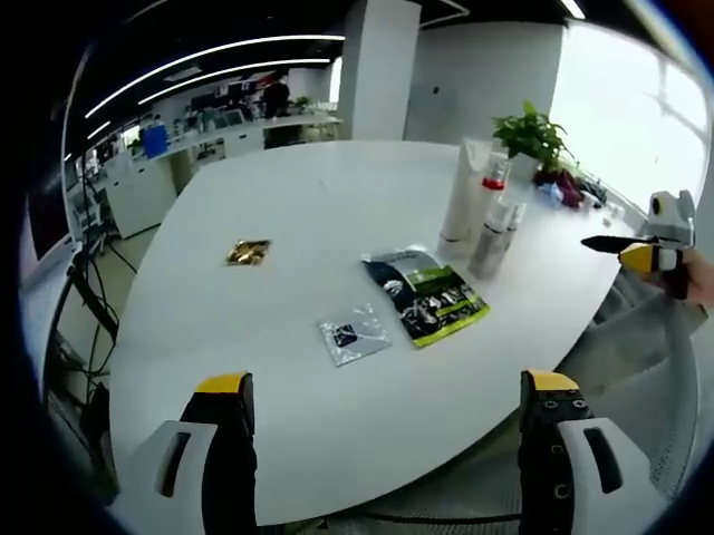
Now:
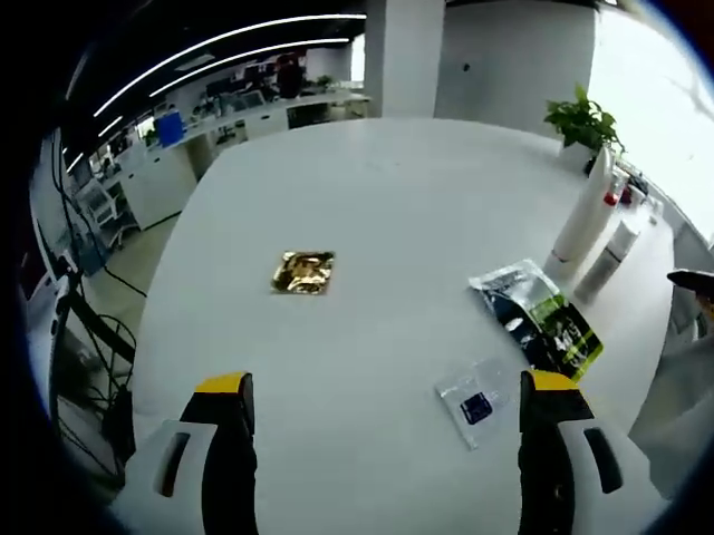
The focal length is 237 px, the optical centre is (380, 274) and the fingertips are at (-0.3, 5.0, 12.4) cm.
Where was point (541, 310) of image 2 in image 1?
[420, 276]
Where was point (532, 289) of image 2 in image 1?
[418, 262]
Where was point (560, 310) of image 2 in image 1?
[442, 278]
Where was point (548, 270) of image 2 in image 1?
[439, 250]
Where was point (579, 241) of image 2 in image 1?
[464, 222]
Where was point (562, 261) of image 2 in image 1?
[450, 241]
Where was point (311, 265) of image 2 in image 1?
[254, 248]
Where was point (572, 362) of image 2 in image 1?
[448, 317]
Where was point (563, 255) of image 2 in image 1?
[450, 236]
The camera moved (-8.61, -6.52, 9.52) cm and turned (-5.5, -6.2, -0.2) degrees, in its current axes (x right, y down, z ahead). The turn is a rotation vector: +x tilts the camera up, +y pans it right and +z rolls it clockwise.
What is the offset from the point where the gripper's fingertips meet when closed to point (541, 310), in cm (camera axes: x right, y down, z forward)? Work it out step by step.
Match in image 1: (420, 276)
Lens distortion: too large to triangulate
Estimated depth ≈ 21.2 cm
Right of the camera ≈ 17.6 cm
Down from the camera ≈ 3.9 cm
Offset = (right, down, depth) - fingertips = (17.6, 3.9, 21.2) - (-0.3, 5.0, 12.4) = (17.9, -1.1, 8.8) cm
Is that point where the fingertips would close? no
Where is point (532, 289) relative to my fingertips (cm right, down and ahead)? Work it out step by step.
Match in image 1: (418, 262)
Lens distortion: too large to triangulate
Estimated depth ≈ 23.3 cm
Right of the camera ≈ 17.7 cm
Down from the camera ≈ 1.7 cm
Offset = (right, down, depth) - fingertips = (17.7, 1.7, 23.3) - (-0.3, 5.0, 12.4) = (18.0, -3.3, 10.9) cm
Is that point where the fingertips would close? no
